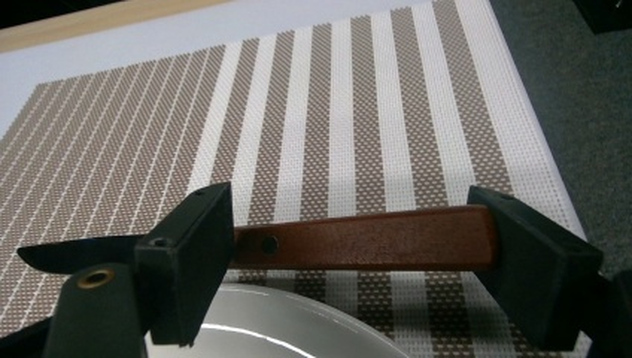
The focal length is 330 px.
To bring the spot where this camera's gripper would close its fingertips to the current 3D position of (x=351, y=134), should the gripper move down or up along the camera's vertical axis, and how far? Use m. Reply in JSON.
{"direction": "up", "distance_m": 0.027}

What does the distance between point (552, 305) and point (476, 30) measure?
14.7 centimetres

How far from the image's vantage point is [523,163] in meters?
0.124

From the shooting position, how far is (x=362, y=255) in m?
0.081

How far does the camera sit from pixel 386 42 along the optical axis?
175 millimetres

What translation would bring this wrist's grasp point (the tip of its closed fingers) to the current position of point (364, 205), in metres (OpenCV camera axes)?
(0.011, 0.004, 0.018)

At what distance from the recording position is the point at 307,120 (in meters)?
0.159

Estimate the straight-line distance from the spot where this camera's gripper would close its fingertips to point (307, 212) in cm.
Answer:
2.6

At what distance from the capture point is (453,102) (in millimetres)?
145

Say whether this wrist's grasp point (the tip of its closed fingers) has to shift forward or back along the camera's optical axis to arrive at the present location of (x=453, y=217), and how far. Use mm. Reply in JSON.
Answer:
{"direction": "back", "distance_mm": 34}

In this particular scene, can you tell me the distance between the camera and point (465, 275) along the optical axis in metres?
0.110

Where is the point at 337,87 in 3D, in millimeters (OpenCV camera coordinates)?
(11, -47, 166)

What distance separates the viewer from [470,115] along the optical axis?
0.140 metres

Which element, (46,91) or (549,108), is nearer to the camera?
(46,91)

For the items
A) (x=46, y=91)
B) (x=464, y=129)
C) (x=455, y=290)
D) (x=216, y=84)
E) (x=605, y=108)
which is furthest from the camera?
(x=605, y=108)

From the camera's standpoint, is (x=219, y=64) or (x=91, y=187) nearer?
(x=91, y=187)

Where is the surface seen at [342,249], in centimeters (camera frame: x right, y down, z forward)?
(0.7, 1.8, 8.3)

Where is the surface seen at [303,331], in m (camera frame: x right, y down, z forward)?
(-0.004, 0.046, 0.098)

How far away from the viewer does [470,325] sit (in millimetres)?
103

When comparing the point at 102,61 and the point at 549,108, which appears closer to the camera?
the point at 102,61

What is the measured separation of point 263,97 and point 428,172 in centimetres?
9.5

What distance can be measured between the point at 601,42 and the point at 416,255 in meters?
1.374

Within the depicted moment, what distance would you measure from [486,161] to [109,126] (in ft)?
0.666

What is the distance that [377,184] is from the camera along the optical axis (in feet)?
0.439

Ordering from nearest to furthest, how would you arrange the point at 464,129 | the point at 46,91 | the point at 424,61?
1. the point at 464,129
2. the point at 424,61
3. the point at 46,91

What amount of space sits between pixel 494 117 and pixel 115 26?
0.329m

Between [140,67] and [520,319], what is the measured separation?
0.796 feet
